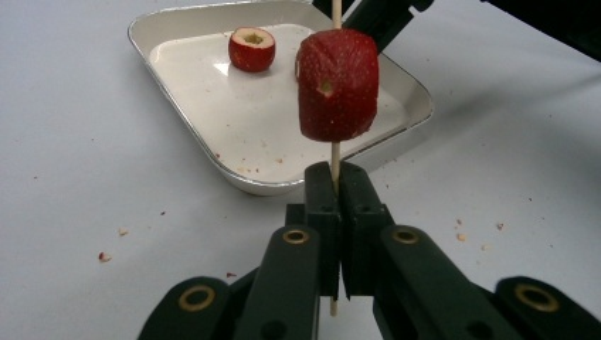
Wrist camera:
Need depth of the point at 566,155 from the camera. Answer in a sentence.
Seen from the camera, the point at 566,155 lies at a depth of 22.5 cm.
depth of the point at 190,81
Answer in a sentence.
Relative to the camera, the point at 190,81 sits at a depth of 18.0 cm.
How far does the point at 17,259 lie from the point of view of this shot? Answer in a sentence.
From the lens, the point at 17,259 is about 10.5 cm away.
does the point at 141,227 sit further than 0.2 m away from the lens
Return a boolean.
false
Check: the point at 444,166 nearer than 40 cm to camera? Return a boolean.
true
